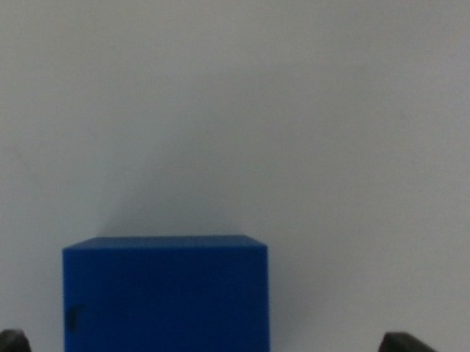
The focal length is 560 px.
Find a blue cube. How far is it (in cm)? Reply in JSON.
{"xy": [167, 293], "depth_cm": 13.3}
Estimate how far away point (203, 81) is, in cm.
18.0
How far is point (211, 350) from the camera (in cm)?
13.4
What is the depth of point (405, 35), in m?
0.179
